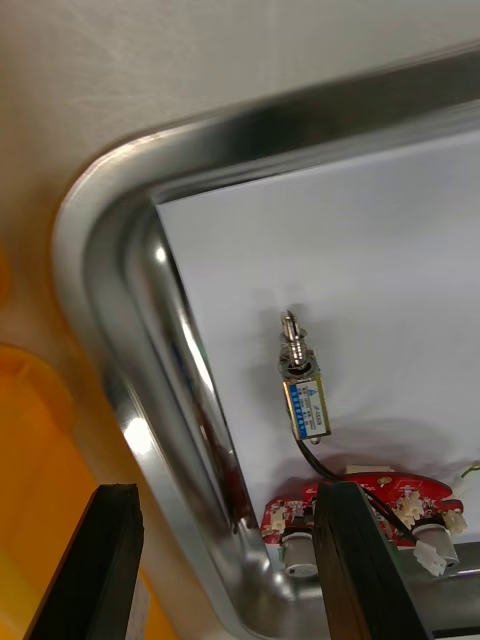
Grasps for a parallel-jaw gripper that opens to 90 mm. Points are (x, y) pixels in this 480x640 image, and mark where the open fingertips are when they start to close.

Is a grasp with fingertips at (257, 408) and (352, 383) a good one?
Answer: Yes

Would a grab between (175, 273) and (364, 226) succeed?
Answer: No

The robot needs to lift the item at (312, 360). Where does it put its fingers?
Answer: [[250, 378], [347, 357]]

